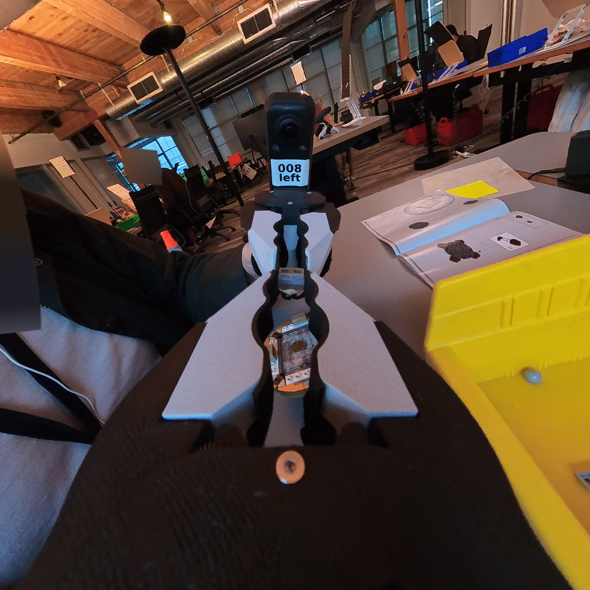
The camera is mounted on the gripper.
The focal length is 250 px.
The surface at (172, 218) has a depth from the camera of 314 cm.
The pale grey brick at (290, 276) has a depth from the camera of 15 cm.
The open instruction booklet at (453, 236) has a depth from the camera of 37 cm.
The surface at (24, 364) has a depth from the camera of 22 cm.
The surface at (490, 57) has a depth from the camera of 199 cm.
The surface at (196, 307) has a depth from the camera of 39 cm.
